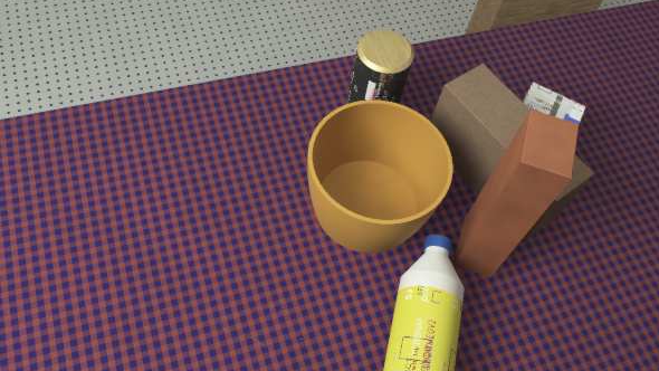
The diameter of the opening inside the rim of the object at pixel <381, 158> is 14.6 centimeters.
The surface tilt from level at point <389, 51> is 0 deg.
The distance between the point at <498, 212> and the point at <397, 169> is 19.2 centimeters.
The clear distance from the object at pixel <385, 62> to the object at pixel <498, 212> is 15.4 centimeters.
